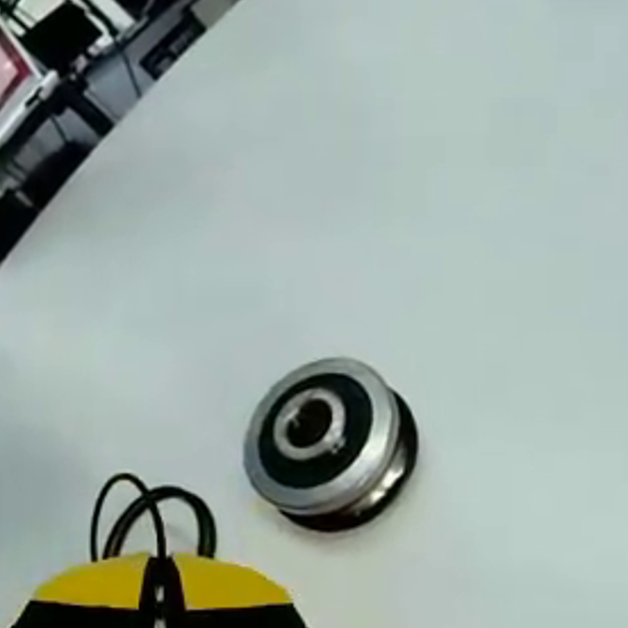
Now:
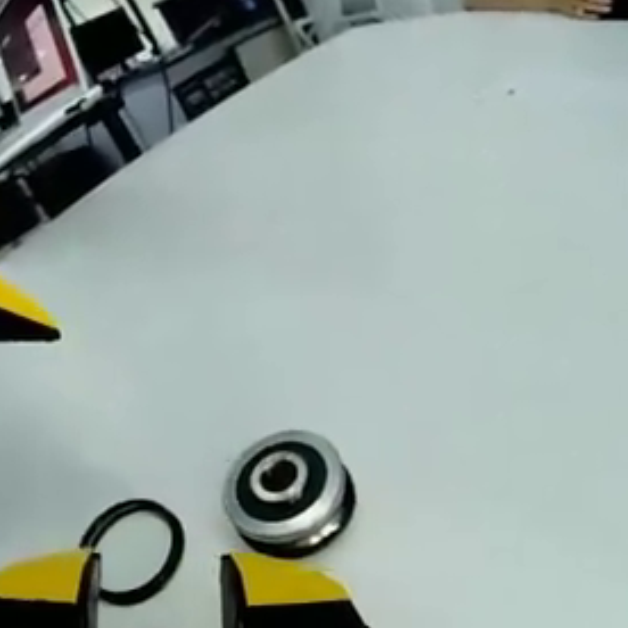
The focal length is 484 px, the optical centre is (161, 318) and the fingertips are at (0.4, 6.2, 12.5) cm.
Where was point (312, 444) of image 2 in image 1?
[344, 372]
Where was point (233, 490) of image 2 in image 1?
[255, 454]
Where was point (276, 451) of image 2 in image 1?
[300, 392]
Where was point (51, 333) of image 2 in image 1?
out of view
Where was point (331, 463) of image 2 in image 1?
[372, 390]
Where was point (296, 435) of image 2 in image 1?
[322, 366]
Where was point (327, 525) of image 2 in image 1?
[387, 473]
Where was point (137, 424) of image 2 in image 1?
[147, 400]
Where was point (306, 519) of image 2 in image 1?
[356, 472]
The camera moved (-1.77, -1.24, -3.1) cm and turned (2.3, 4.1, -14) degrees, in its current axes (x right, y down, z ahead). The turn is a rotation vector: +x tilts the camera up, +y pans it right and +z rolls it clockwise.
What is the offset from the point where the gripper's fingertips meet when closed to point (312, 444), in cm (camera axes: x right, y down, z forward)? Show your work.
Same point in image 1: (344, 372)
Lens distortion: too large to triangulate
Estimated depth: about 15.1 cm
Right of the camera: about 5.0 cm
Down from the camera: about 4.2 cm
From the fingertips = (right, down, depth) - fingertips = (5.0, 4.2, 15.1) - (0.4, 6.2, 12.5) = (4.6, -2.0, 2.6) cm
Would closing now pinch that exact spot? no
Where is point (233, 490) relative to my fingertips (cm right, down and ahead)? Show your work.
Same point in image 1: (255, 454)
Lens distortion: small
With the camera's turn undone = (255, 454) rotated by (-2.3, -4.1, 14) degrees = (183, 488)
Shift in x = 183 - 233 = -50 px
Pixels from centre = 183 - 161 = 22 px
Depth = (focal length * move right - pixels from centre * move ahead) / shift = (484 * (-1.77) - 22 * (-3.1)) / (-50) = (-856.68 - (-68.2)) / (-50) = -788.48 / (-50) = 15.8 cm
Right of the camera: about 2.5 cm
Down from the camera: about 5.9 cm
From the fingertips = (right, down, depth) - fingertips = (2.5, 5.9, 15.8) - (0.4, 6.2, 12.5) = (2.1, -0.3, 3.3) cm
Would closing now pinch that exact spot? no
